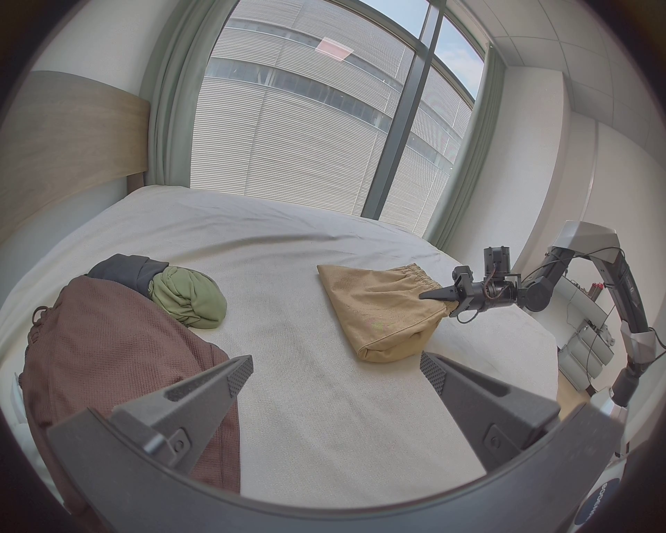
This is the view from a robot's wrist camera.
pixel (332, 432) camera distance: 0.158 meters
range to pixel (265, 280): 0.353 meters
distance from pixel (332, 432) to pixel (346, 160): 1.460 meters
pixel (193, 288) camera range: 0.220 meters
pixel (370, 114) distance from viewpoint: 1.096 meters
nearer of pixel (476, 356) and pixel (227, 328): pixel (227, 328)
pixel (346, 160) distance to camera: 1.230 meters
